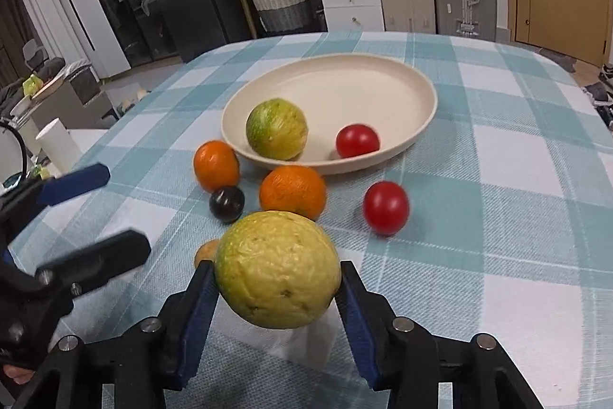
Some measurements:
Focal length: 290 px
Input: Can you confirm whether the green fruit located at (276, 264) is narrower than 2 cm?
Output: Nope.
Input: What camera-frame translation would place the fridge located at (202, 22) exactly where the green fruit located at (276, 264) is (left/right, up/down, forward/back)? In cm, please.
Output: 52.4 cm to the right, then 127.3 cm down, then 166.3 cm back.
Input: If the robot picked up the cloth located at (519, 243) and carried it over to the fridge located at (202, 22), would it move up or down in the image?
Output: Up.
